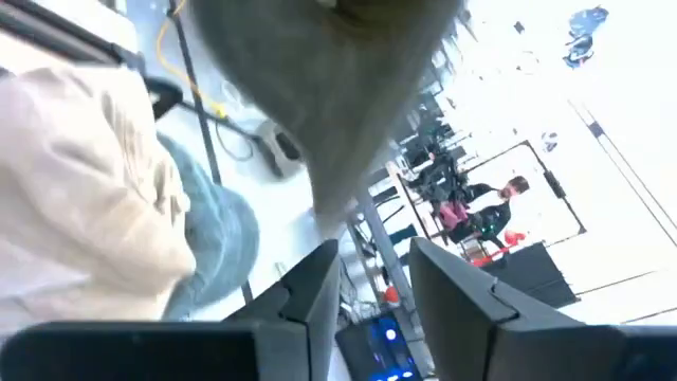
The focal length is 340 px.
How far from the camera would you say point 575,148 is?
117.58 inches

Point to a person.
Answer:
(494,219)

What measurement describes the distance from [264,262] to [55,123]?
203.4cm

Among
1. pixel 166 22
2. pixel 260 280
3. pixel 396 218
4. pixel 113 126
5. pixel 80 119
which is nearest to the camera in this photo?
pixel 80 119

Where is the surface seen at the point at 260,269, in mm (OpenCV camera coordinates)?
(-478, 460, 2060)

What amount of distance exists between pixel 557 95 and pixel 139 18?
3482 mm

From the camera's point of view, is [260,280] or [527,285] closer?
[260,280]

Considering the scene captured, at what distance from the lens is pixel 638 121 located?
9.405ft

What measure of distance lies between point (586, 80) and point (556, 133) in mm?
586

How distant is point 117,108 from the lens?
0.230 meters

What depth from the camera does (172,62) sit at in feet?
7.348

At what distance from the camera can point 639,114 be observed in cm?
287.7

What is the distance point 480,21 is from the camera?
12.088 ft

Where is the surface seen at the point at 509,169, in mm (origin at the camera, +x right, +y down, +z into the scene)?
(1566, -215, 3147)

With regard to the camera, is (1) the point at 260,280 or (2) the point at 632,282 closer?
(1) the point at 260,280

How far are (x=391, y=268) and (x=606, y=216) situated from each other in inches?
71.95

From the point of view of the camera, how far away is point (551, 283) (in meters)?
2.531

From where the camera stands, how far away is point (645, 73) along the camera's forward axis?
2.926 m
